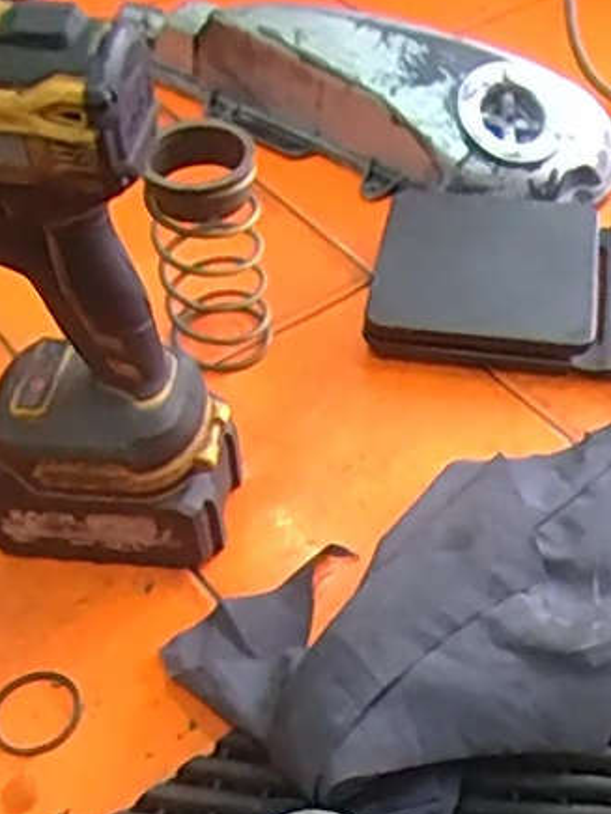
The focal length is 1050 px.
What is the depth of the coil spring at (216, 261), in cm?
56.4
